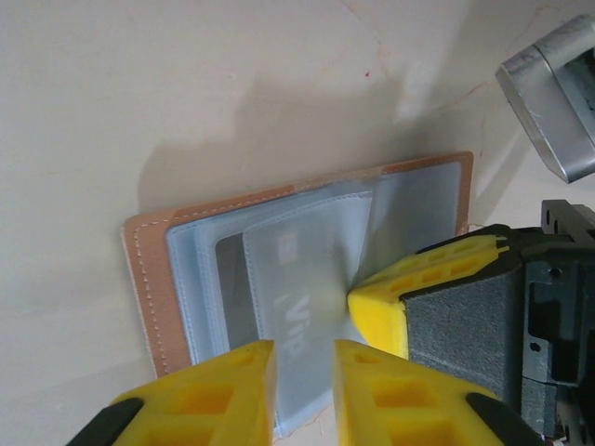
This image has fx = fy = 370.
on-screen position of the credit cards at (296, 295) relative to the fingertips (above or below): above
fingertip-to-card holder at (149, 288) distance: 2.1 inches
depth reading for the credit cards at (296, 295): 5.5 inches
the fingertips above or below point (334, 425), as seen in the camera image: above
